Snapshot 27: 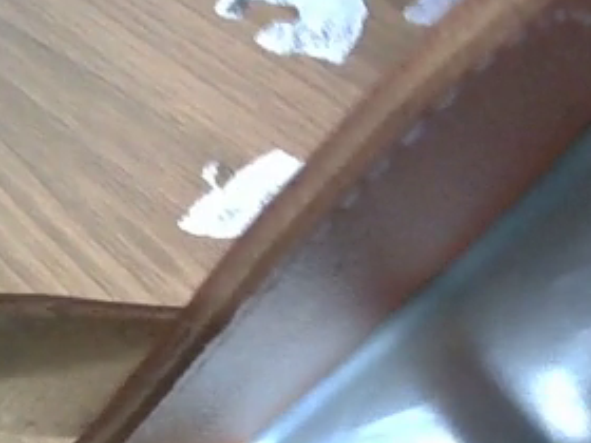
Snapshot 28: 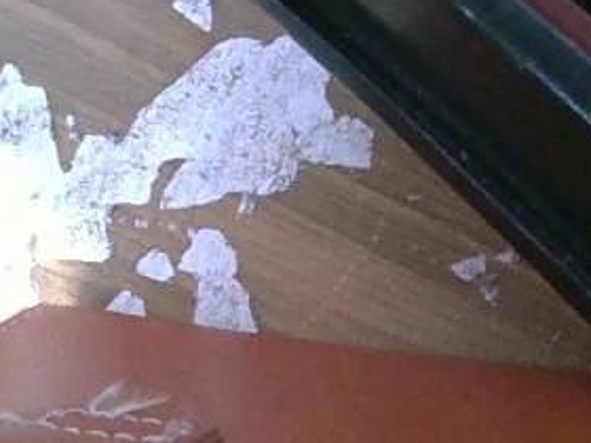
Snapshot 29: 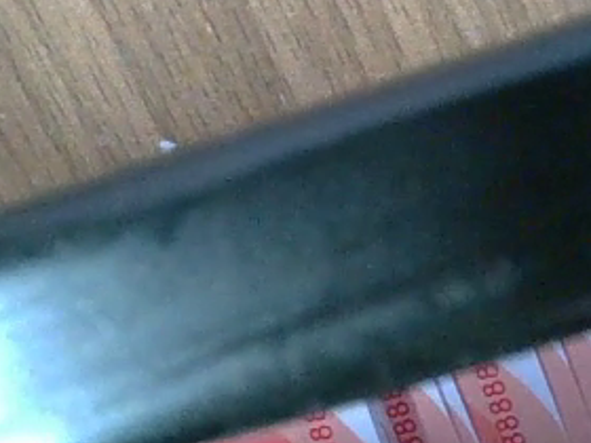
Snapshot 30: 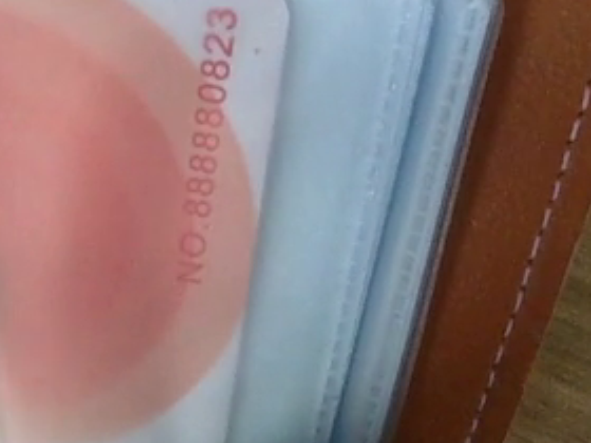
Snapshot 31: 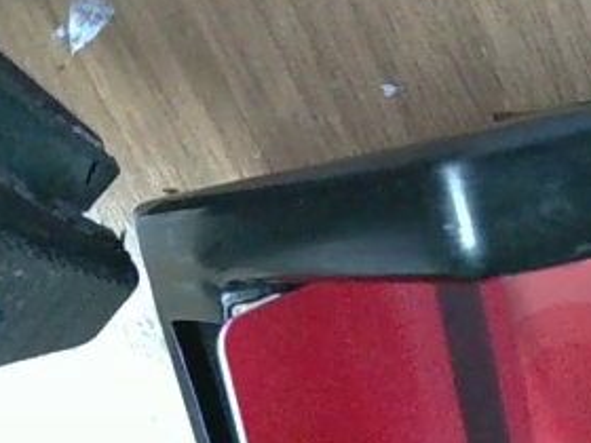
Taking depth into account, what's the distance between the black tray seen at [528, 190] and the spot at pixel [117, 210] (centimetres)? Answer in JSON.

{"value_cm": 9.8}

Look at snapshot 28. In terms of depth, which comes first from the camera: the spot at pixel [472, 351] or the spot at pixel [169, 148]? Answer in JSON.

{"value": "spot at pixel [472, 351]"}

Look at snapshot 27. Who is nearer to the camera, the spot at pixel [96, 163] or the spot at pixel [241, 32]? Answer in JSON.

{"value": "spot at pixel [241, 32]"}

